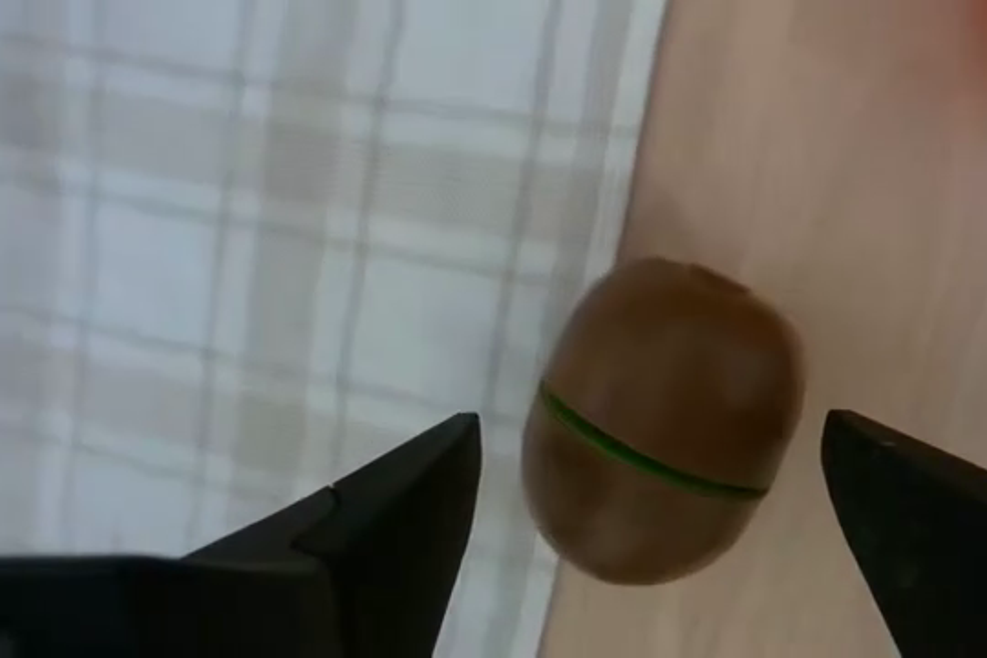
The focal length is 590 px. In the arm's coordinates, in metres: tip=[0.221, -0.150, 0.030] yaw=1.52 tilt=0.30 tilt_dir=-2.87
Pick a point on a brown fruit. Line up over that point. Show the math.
Brown fruit: pixel (669, 399)
Spot straight below the gripper: (637, 438)
Error right in the picture ≈ 0.006 m
Error up in the picture ≈ 0.009 m
Picture right, in the arm's axes = (cos(yaw), sin(yaw)) = (cos(1.52), sin(1.52)) = (0.051, 0.999)
Picture up, in the arm's axes = (-sin(yaw), cos(yaw)) = (-0.999, 0.051)
Move = error right · picture right + error up · picture up = 0.006 · (0.051, 0.999) + 0.009 · (-0.999, 0.051) = (-0.009, 0.006) m
Target = tip + move = (0.221, -0.150) + (-0.009, 0.006) = (0.212, -0.144) m
Length of the move = √((-0.009)² + 0.006²) = 0.011 m
Lined up before moving (within 0.02 m)? 0.011 < 0.02, so yes
